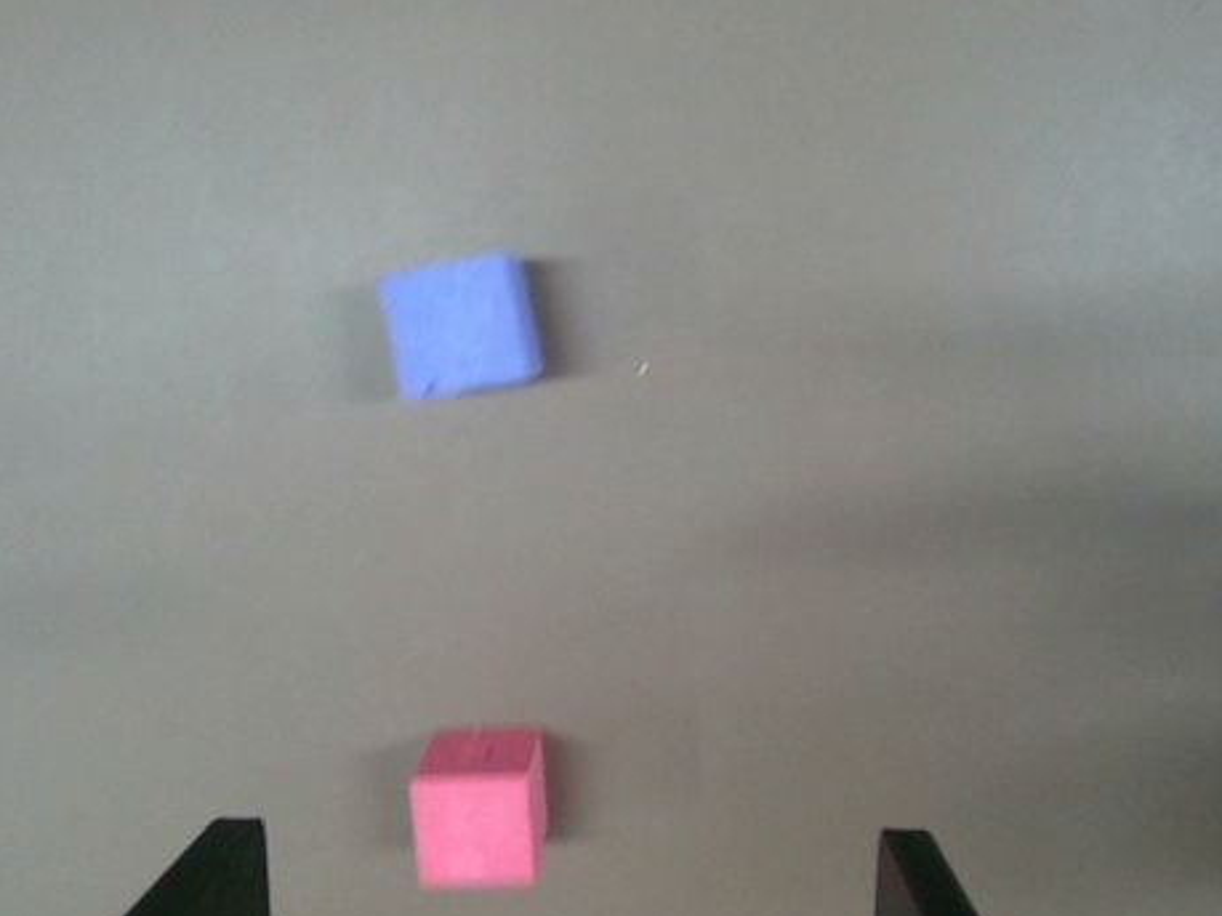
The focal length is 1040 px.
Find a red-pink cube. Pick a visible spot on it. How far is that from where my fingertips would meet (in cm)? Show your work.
Where the fingertips would meet: pixel (574, 886), depth ≈ 16.4 cm
Red-pink cube: pixel (480, 792), depth ≈ 51.9 cm
Forward = object depth - fingertip depth = 51.9 - 16.4 = 35.5 cm
Right of the fingertips ≈ -7.0 cm
Down from the fingertips ≈ 8.7 cm
Straight-line distance = √(forward² + right² + down²) = √(35.5² + (-7.0)² + 8.7²) = 37.2 cm
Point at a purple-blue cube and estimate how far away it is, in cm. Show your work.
Position in the image: (461, 318)
Edges: (390, 342), (534, 312)
Size in pixels = √((534 - 390)² + (342 - 312)²) = 147 px
Physical size ≈ 6.8 cm
Depth = focal length · physical size / size in pixels = 1040 · 6.8 / 147 = 48.1 cm
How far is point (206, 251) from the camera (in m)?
0.53
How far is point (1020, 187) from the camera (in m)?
0.51
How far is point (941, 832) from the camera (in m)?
0.58
